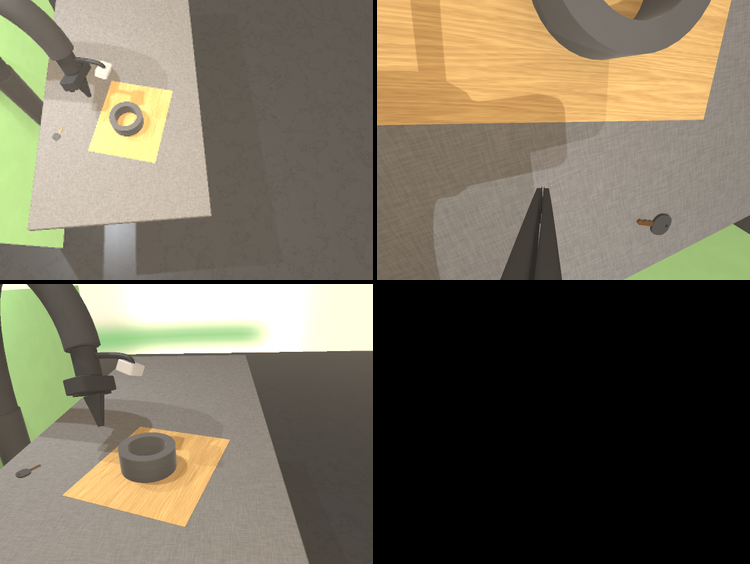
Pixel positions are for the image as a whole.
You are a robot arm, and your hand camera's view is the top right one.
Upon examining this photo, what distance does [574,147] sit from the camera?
7.29 inches

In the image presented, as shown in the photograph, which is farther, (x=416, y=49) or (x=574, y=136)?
(x=574, y=136)

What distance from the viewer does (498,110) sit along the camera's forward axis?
156 mm

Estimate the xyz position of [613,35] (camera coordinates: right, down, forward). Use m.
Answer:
(0.028, -0.058, 0.118)

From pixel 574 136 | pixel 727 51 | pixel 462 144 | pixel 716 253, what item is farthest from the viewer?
pixel 716 253

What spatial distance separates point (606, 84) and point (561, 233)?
147 millimetres

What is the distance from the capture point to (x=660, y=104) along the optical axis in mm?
200

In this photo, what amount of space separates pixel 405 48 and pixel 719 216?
37.6 cm

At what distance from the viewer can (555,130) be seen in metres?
0.175

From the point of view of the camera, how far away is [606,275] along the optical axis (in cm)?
24.4

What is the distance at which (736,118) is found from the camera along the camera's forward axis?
239 millimetres

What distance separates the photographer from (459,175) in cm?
16.1

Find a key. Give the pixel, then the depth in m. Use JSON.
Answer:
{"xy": [658, 224], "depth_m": 0.243}

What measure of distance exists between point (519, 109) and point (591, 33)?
7.6 cm

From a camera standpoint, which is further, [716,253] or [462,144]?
[716,253]

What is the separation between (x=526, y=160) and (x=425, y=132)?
0.074m

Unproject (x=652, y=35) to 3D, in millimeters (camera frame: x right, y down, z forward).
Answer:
(53, -62, 125)

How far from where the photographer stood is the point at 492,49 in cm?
14.4
